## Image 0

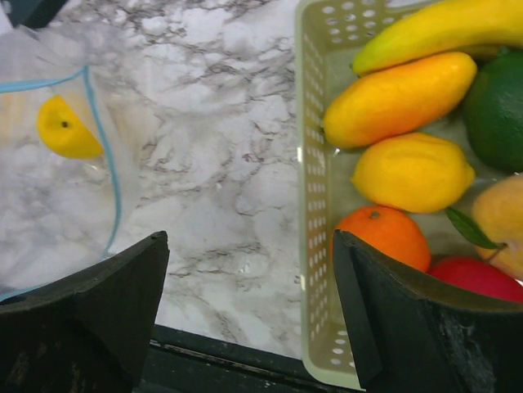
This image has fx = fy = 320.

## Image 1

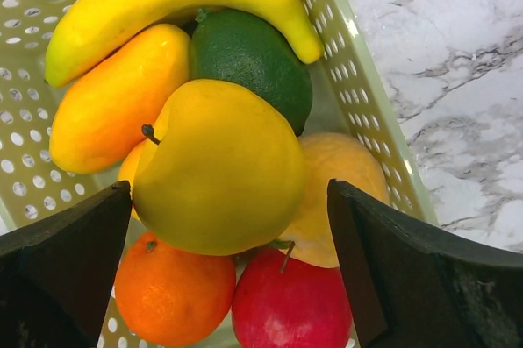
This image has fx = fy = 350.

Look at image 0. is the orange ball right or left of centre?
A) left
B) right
B
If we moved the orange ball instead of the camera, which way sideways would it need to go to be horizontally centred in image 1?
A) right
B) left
A
